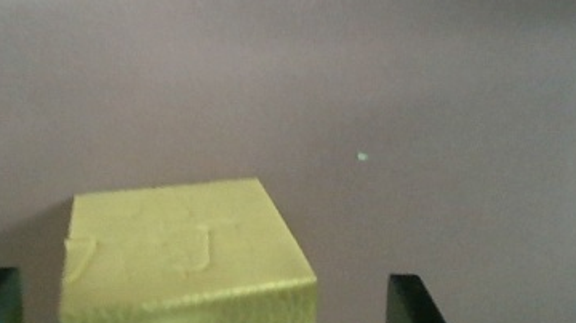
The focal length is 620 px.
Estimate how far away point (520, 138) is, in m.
0.221
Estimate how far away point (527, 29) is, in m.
0.211
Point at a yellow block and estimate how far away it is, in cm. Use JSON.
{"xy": [188, 311], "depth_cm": 13.9}
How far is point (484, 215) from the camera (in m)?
0.225
